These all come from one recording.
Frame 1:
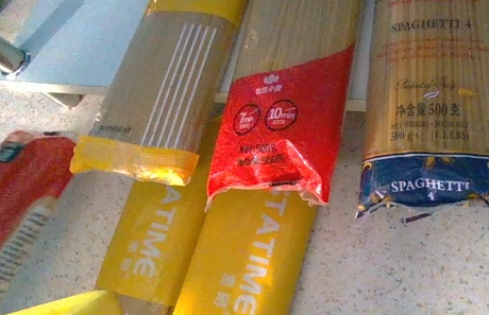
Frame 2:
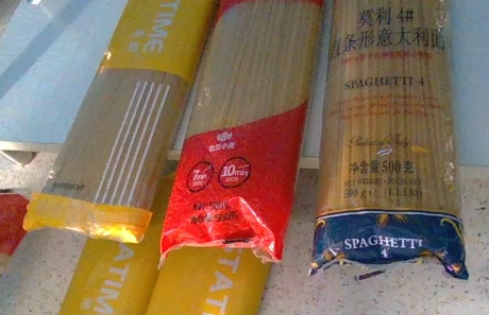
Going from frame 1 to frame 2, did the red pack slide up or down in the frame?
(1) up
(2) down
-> 2
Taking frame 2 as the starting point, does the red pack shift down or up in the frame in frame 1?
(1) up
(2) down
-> 1
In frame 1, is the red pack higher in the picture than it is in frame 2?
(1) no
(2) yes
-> 2
